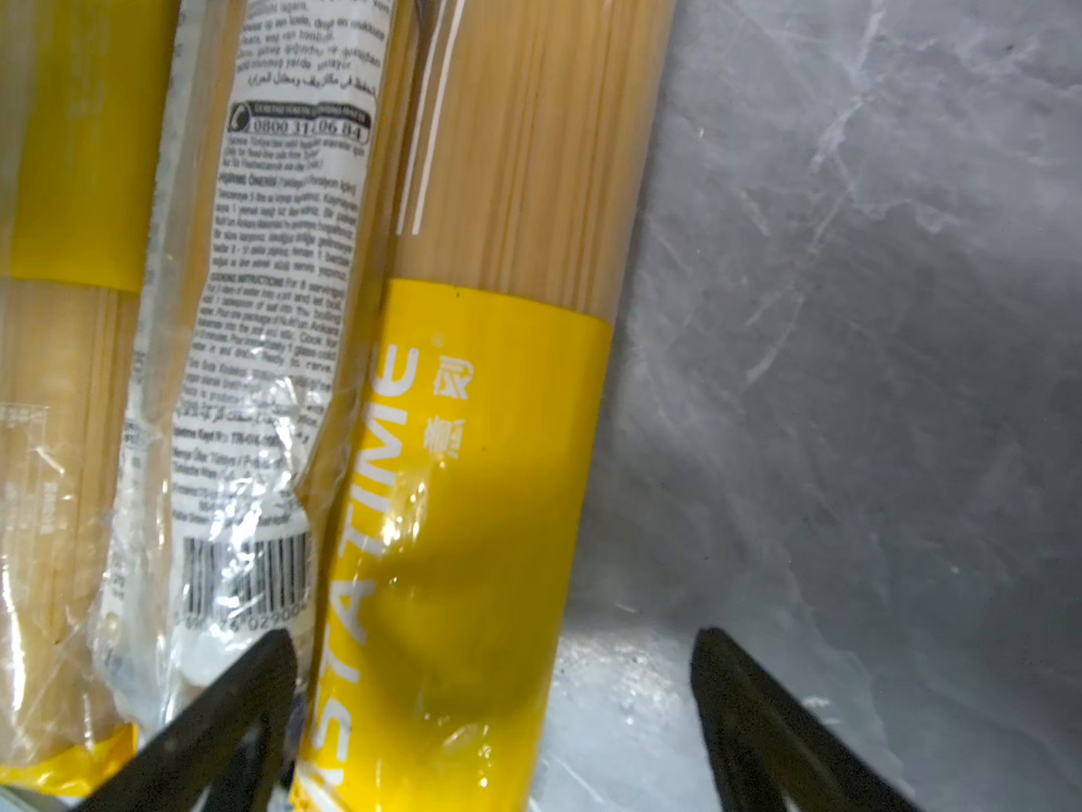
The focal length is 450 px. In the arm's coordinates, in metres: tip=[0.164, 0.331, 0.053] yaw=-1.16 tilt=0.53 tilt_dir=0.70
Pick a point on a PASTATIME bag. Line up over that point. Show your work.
PASTATIME bag: pixel (479, 457)
Where the gripper would land: (494, 620)
Error right in the picture ≈ -0.003 m
Error up in the picture ≈ 0.036 m
Picture right, in the arm's axes = (cos(yaw), sin(yaw)) = (cos(-1.16), sin(-1.16)) = (0.399, -0.917)
Picture up, in the arm's axes = (-sin(yaw), cos(yaw)) = (0.917, 0.399)
Move = error right · picture right + error up · picture up = -0.003 · (0.399, -0.917) + 0.036 · (0.917, 0.399) = (0.032, 0.017) m
New position = tip + move = (0.164, 0.331) + (0.032, 0.017) = (0.196, 0.348) m
Length of the move = √(0.032² + 0.017²) = 0.036 m
Lined up to begin with (within 0.02 m)? 0.036 ≥ 0.02, so no
